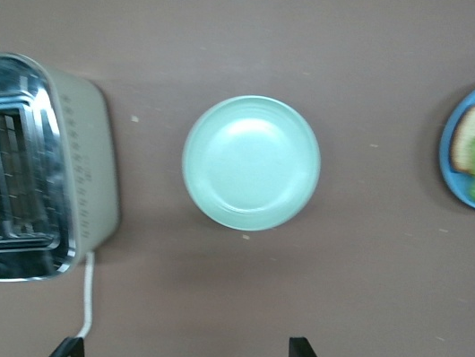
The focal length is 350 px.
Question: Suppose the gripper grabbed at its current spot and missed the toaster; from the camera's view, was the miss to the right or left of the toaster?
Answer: Right

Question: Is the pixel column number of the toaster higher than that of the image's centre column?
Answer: No

